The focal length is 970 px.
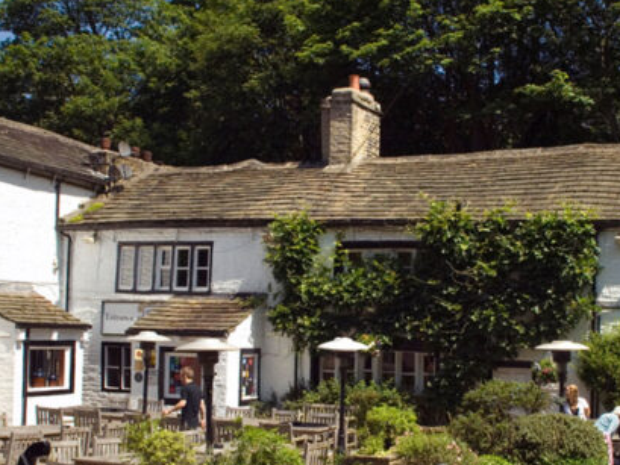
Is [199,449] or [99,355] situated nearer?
[199,449]

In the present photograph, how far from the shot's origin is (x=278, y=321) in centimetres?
2283

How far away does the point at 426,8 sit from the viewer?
32816mm

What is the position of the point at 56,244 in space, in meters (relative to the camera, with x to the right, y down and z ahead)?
(-6.79, 0.33, 26.21)

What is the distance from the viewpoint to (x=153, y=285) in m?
25.1

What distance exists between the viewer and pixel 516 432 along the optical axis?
504 inches

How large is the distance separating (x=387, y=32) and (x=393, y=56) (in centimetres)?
98

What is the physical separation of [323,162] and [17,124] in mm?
9522

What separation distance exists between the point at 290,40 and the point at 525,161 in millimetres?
15160

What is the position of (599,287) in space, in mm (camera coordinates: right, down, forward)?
(6142, 1157, 20266)

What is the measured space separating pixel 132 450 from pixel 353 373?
1222 cm

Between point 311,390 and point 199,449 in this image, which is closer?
point 199,449

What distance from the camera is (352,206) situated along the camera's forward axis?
23366 mm

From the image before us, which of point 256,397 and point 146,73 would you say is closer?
point 256,397

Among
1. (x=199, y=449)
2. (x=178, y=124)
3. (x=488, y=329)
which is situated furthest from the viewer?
(x=178, y=124)

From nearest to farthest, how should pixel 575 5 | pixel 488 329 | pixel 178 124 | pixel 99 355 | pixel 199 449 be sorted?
pixel 199 449
pixel 488 329
pixel 99 355
pixel 575 5
pixel 178 124

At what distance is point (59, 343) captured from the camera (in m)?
24.5

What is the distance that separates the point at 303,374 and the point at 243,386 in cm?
146

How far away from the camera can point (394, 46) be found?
32304 mm

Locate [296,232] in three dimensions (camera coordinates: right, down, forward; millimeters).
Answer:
(-321, 1, 22953)

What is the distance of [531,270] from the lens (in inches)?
802

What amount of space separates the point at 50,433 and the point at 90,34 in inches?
1304

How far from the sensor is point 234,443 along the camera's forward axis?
1315 cm
